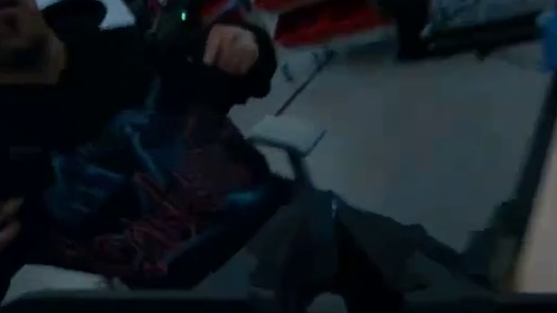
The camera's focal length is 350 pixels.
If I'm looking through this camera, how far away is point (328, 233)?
Roughly 9.6 cm.
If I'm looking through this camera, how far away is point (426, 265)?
Roughly 6.6 cm.
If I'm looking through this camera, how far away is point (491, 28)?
Roughly 56.3 cm.
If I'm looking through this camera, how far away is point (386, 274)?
Roughly 6.4 cm.
